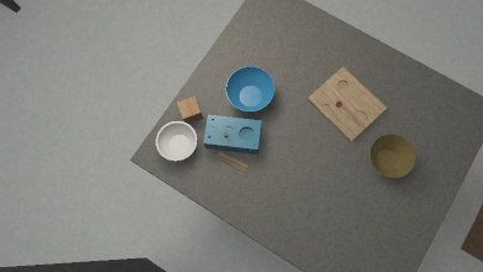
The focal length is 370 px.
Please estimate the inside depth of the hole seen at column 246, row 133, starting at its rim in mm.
about 14 mm
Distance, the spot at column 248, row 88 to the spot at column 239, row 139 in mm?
about 163 mm
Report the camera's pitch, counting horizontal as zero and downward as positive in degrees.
about 73 degrees
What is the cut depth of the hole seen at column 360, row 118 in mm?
about 4 mm
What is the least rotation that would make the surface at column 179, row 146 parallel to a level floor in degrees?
about 1 degree
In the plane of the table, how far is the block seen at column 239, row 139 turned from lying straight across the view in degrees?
about 8 degrees
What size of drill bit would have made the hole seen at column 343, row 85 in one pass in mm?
about 30 mm
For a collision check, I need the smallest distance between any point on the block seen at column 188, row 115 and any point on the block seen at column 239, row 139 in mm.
about 19 mm
